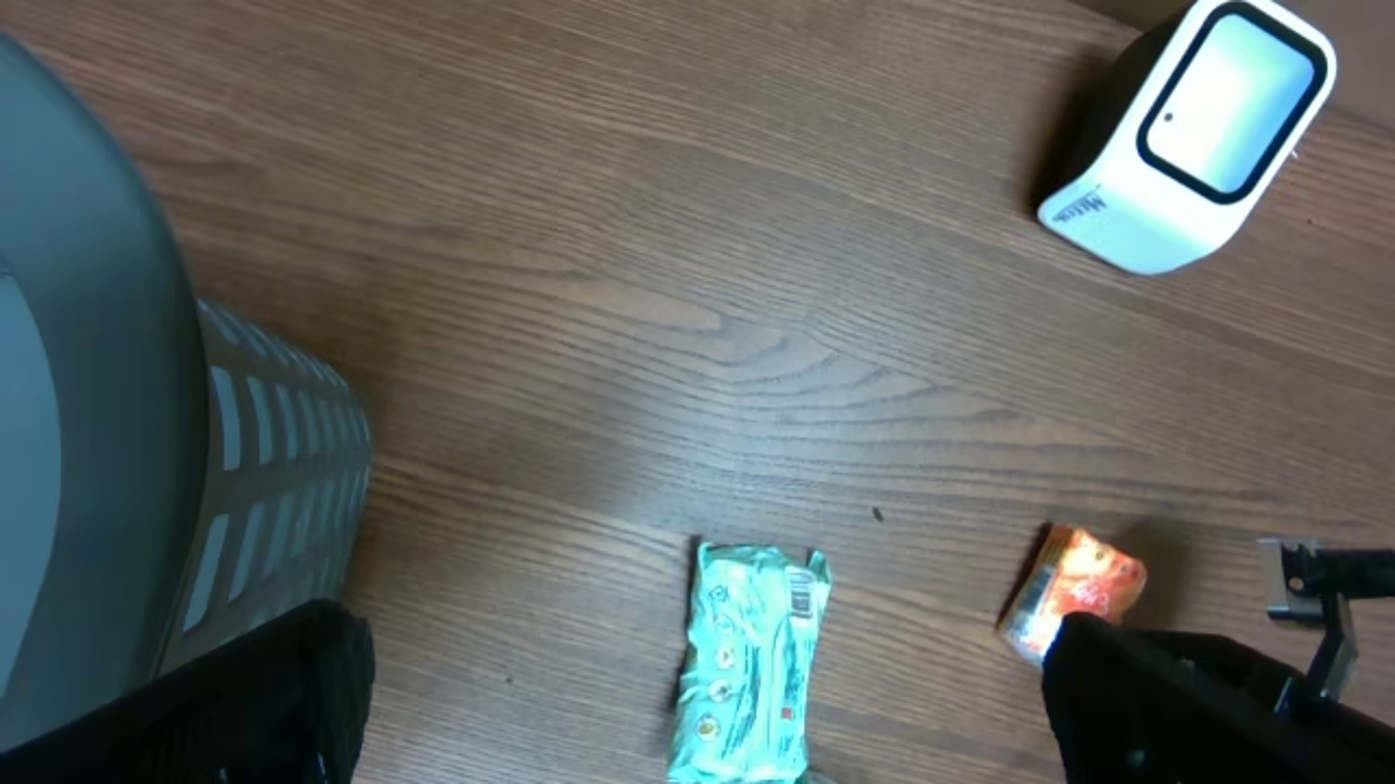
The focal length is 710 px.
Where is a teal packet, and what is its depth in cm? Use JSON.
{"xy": [757, 591], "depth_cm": 37.1}
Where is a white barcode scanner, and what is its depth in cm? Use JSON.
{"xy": [1217, 86], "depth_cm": 35.6}
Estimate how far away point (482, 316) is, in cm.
37.7
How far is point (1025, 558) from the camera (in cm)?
42.1
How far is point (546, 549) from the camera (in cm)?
37.8
